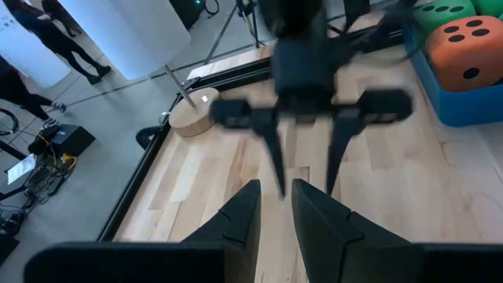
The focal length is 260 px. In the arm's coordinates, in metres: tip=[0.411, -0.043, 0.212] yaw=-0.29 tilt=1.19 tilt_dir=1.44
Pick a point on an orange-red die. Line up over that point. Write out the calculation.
Orange-red die: pixel (468, 51)
Where the gripper would land: below the image
Gap right in the image ≈ 0.229 m
Gap up in the image ≈ 0.252 m
Image right, in the arm's axes = (cos(yaw), sin(yaw)) = (cos(-0.29), sin(-0.29)) = (0.958, -0.286)
Image up, in the arm's axes = (-sin(yaw), cos(yaw)) = (0.286, 0.958)
Move = gap right × image right + gap up × image up = 0.229 × (0.958, -0.286) + 0.252 × (0.286, 0.958) = (0.291, 0.176) m
Goal = tip + move = (0.411, -0.043) + (0.291, 0.176) = (0.702, 0.133) m
Length of the move = √(0.291² + 0.176²) = 0.340 m
Lined up to begin with (within 0.02 m)? 0.340 ≥ 0.02, so no
